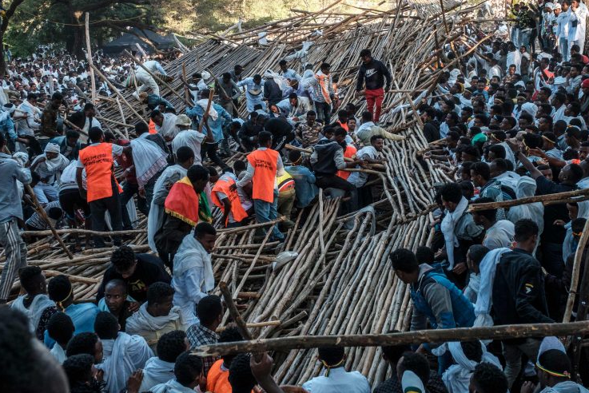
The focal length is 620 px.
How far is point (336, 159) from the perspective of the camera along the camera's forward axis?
326 inches

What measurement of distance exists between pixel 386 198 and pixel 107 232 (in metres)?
3.54

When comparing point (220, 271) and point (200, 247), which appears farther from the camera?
point (220, 271)

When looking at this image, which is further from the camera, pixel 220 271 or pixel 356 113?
pixel 356 113

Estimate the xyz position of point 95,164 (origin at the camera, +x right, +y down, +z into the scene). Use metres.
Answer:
(-2.35, -0.37, 7.45)

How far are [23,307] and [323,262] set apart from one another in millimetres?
3211

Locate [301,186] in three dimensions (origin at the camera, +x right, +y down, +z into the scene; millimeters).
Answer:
(97, -133, 8221)

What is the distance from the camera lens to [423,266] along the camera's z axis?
14.3 ft

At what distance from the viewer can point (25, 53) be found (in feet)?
107

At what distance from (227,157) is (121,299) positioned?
692cm

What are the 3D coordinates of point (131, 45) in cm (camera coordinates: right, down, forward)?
(-900, -833, 3461)

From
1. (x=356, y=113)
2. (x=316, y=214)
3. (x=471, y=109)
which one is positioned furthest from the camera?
(x=356, y=113)

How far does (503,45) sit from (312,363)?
13119 millimetres

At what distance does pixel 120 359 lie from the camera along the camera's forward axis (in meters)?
4.00

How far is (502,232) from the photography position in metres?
4.93

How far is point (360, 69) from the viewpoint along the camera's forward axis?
11.5 metres

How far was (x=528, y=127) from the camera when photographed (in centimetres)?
786

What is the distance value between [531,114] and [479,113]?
0.84 metres

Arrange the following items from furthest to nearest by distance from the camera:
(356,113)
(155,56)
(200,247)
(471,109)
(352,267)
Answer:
(155,56)
(356,113)
(471,109)
(352,267)
(200,247)

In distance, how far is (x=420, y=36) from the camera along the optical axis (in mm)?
14891

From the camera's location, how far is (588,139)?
6683 mm

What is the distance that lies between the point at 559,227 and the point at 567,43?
971 centimetres

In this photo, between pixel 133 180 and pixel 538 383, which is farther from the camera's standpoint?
pixel 133 180
